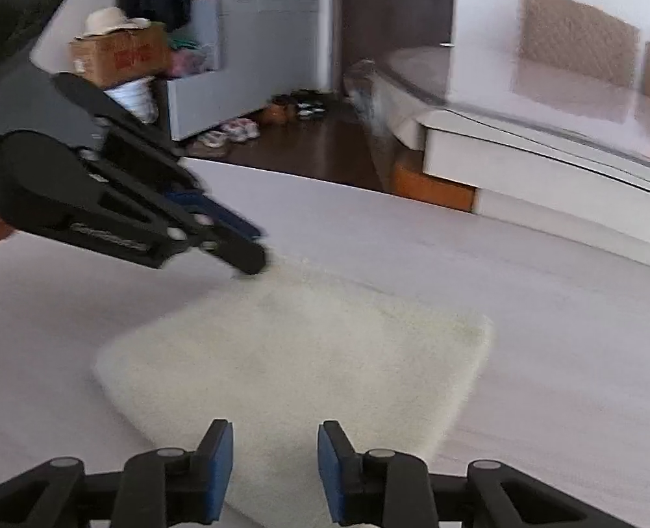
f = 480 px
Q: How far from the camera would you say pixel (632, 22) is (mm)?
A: 1296
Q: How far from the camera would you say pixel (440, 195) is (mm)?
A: 419
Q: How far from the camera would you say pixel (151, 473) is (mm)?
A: 79
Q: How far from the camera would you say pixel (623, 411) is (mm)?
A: 213
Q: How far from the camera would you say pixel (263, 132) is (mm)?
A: 2793
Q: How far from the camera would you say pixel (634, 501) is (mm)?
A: 165
